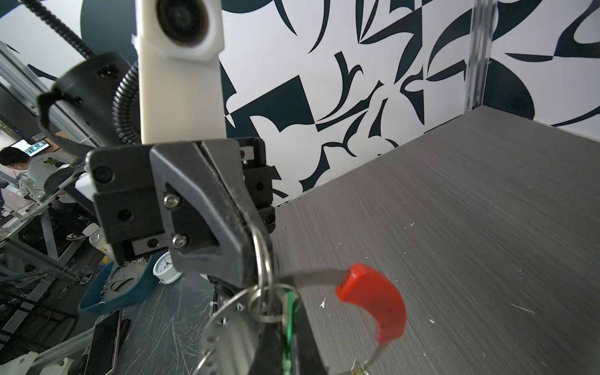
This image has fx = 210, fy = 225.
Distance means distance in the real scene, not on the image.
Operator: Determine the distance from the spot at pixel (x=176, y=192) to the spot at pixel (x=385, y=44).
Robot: 64.5 cm
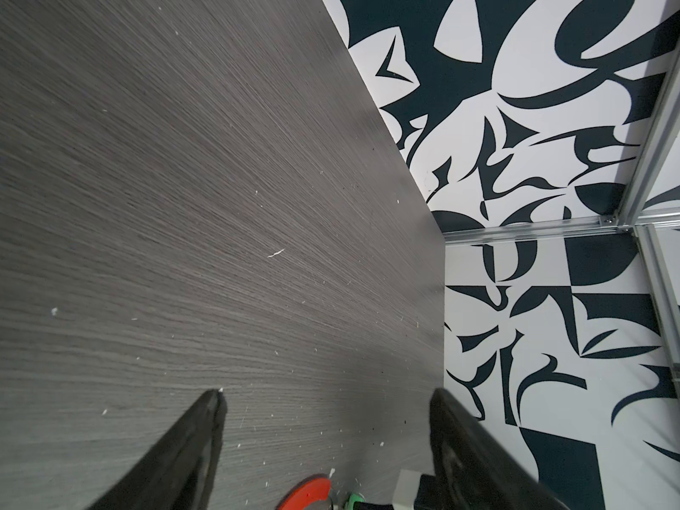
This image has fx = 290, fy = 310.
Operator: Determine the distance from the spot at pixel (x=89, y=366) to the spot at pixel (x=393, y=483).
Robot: 47.3 cm
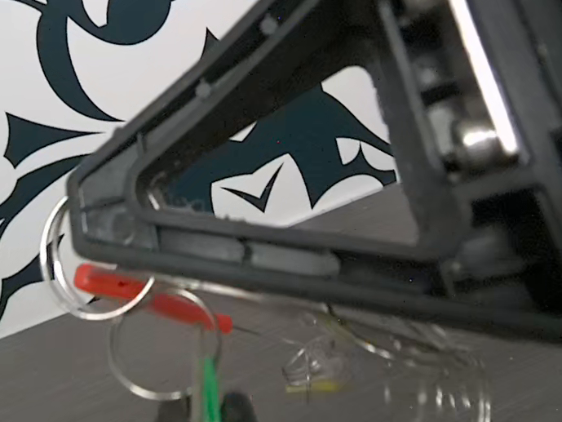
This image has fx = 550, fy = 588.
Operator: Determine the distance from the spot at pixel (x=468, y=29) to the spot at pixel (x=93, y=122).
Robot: 60.4 cm
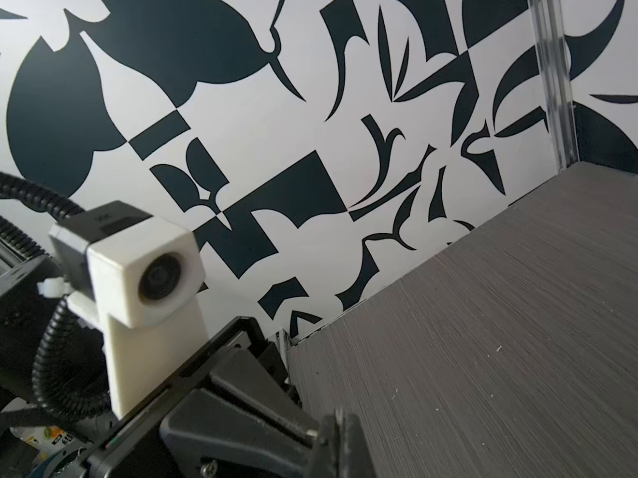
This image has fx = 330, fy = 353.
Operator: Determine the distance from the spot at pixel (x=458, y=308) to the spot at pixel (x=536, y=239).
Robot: 18.7 cm
